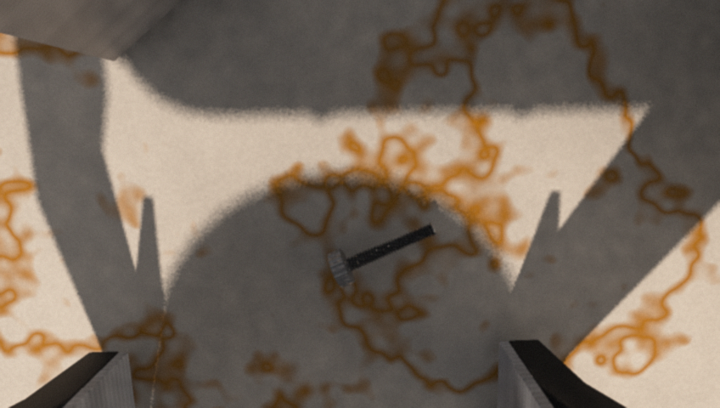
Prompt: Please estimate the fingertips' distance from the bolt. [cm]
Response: 2.8 cm

